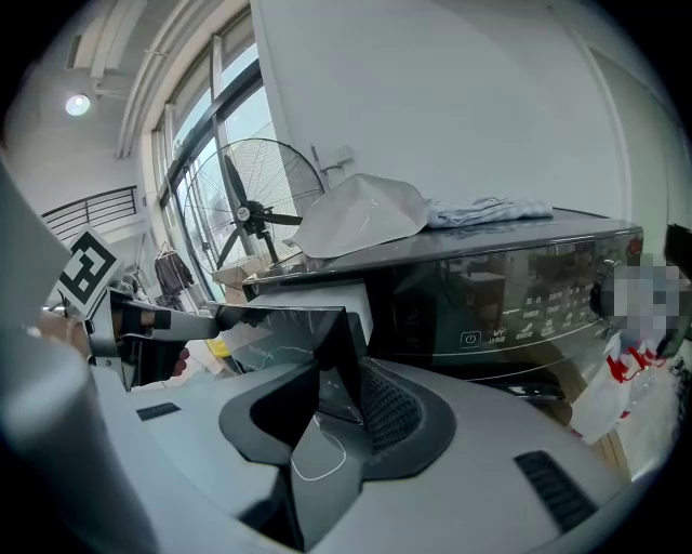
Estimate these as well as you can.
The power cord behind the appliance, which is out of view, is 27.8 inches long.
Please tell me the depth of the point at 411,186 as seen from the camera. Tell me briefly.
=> Measured from the camera, the point at 411,186 is 195 millimeters away.
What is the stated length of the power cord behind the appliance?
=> 27.8 inches
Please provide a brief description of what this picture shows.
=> A wide-angle view shows a gripper in front of a glossy black appliance with a control panel, in a bright room with tall windows and a large fan.
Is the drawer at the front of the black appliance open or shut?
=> Open
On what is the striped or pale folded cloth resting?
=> On top of the black appliance
